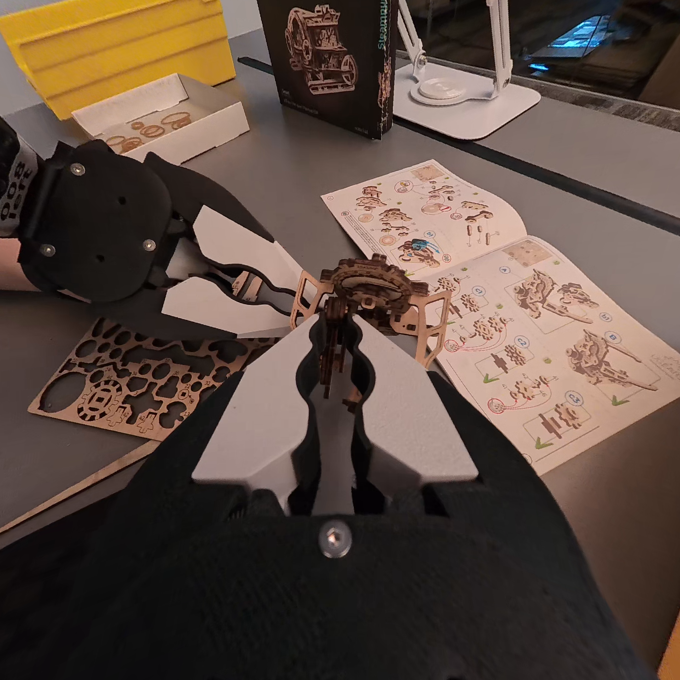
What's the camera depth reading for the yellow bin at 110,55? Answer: 39.3cm
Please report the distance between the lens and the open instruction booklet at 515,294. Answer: 21.8cm
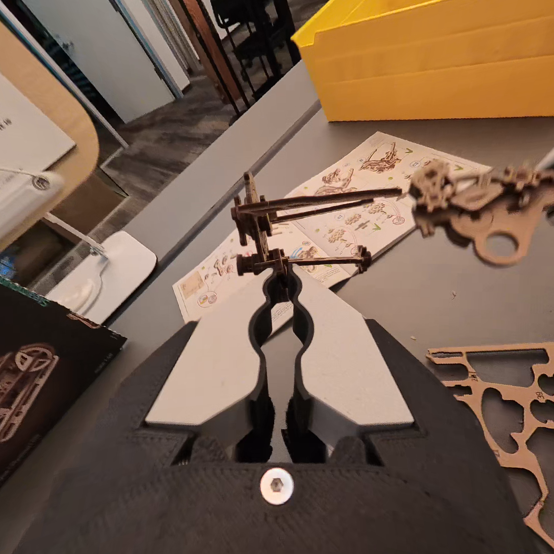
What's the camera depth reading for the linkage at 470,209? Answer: 10.3cm
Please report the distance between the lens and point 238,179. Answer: 40.8cm
